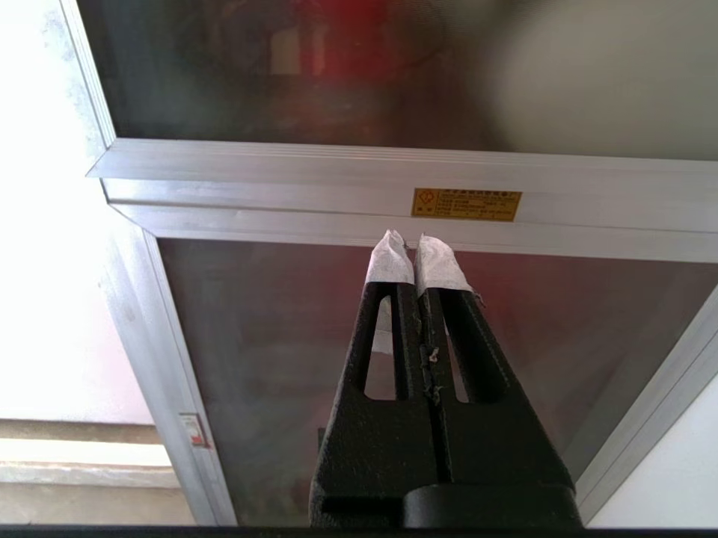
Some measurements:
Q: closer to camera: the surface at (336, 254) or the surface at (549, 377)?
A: The surface at (336, 254)
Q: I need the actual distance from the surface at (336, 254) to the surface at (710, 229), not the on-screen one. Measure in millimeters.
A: 322 millimetres
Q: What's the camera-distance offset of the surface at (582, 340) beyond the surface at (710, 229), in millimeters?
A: 99 millimetres
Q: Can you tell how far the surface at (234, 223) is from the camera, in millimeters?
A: 409 millimetres
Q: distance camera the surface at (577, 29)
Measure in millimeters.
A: 313 millimetres
